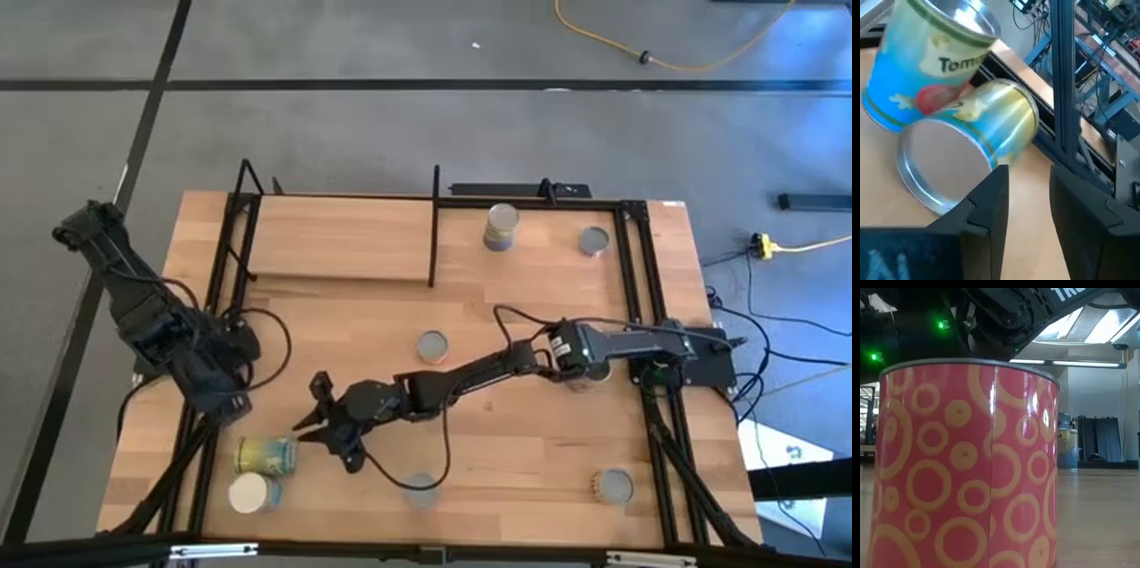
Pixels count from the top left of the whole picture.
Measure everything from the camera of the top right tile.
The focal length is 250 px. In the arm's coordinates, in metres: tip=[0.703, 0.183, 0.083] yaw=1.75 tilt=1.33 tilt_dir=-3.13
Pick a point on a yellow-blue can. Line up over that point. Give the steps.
Yellow-blue can: at (967, 140)
Where the gripper would land: (942, 260)
Offset right in the image ≈ -0.024 m (measured parallel to the ground, though from here the point appears right of the landing spot)
Offset up in the image ≈ 0.030 m
Image right, in the arm's axes = (cos(yaw), sin(yaw)) = (cos(1.75), sin(1.75)) = (-0.178, 0.984)
Image up, in the arm's axes = (-sin(yaw), cos(yaw)) = (-0.984, -0.178)
Move = offset right × image right + offset up × image up = -0.024 × (-0.178, 0.984) + 0.030 × (-0.984, -0.178) = (-0.025, -0.029) m
Goal = tip + move = (0.703, 0.183) + (-0.025, -0.029) = (0.678, 0.154) m
Length of the move = √((-0.025)² + (-0.029)²) = 0.038 m
Already lined up (within 0.02 m)? 0.038 ≥ 0.02, so no
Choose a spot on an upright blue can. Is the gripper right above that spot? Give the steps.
Upright blue can: at (924, 57)
Where the gripper would land: (942, 260)
Offset right in the image ≈ -0.063 m
Offset up in the image ≈ 0.071 m
Image right, in the arm's axes = (cos(yaw), sin(yaw)) = (cos(1.75), sin(1.75)) = (-0.178, 0.984)
Image up, in the arm's axes = (-sin(yaw), cos(yaw)) = (-0.984, -0.178)
Move = offset right × image right + offset up × image up = -0.063 × (-0.178, 0.984) + 0.071 × (-0.984, -0.178) = (-0.059, -0.075) m
Goal = tip + move = (0.703, 0.183) + (-0.059, -0.075) = (0.644, 0.108) m
Length of the move = √((-0.059)² + (-0.075)²) = 0.095 m
Lined up (within 0.02 m)? 0.095 ≥ 0.02, so no
